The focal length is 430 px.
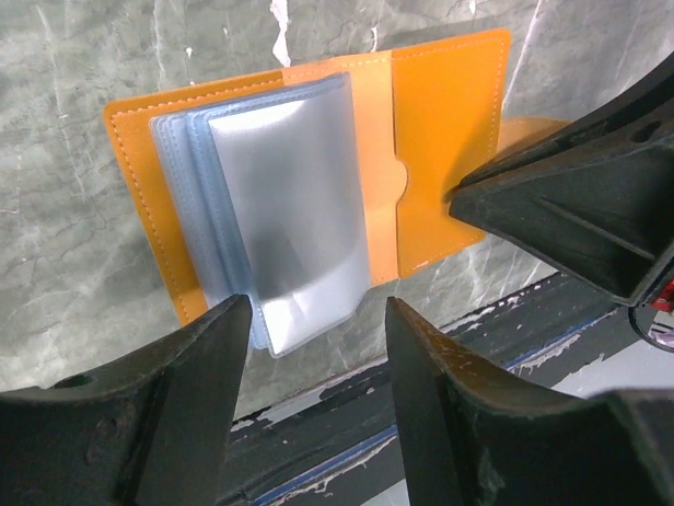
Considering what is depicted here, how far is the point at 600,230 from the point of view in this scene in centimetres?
15.9

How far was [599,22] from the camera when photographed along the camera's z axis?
0.210m

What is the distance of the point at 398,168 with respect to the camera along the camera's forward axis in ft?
0.601

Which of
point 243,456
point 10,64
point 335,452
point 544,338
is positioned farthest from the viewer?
point 544,338

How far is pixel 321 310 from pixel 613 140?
121 millimetres

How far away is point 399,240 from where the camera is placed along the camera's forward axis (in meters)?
0.201

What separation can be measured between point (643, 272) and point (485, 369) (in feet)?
0.367

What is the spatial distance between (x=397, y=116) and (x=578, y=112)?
0.403 feet

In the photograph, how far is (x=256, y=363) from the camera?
19.8 centimetres

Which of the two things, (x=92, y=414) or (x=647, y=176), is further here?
(x=647, y=176)

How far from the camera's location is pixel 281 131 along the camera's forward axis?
0.135 m

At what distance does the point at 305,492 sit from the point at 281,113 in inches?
8.40

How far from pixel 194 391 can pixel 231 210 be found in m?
0.065

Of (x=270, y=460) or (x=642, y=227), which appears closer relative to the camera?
(x=642, y=227)

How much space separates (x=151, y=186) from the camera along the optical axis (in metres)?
0.141

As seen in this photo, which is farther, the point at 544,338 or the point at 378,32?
the point at 544,338

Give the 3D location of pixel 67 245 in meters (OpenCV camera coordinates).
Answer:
(-0.089, -0.002, 0.139)

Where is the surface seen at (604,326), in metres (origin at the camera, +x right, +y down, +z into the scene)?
(0.218, 0.060, 0.347)

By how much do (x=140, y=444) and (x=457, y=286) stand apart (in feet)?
0.664

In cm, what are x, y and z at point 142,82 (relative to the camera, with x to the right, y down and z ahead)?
(-6.0, -5.2, 13.0)

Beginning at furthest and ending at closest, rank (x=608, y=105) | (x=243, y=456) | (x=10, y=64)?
(x=243, y=456), (x=608, y=105), (x=10, y=64)

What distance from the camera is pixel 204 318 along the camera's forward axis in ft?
0.384

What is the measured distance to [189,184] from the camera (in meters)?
0.136
